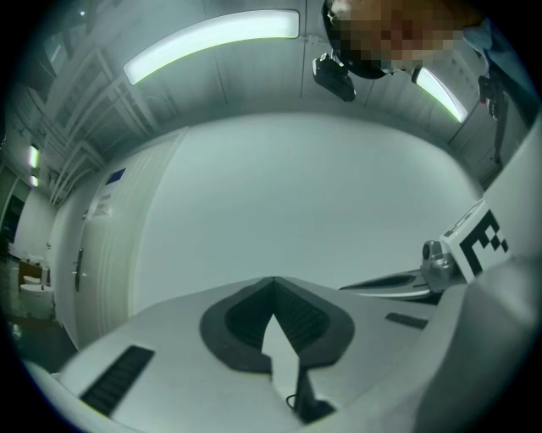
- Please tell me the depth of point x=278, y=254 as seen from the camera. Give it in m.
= 0.373
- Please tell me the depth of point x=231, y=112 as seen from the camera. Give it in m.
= 0.769
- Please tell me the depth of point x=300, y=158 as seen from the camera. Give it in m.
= 0.533
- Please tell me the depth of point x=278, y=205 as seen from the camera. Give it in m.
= 0.440
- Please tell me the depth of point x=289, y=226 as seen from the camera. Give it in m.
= 0.408
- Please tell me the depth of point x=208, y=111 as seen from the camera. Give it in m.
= 0.818
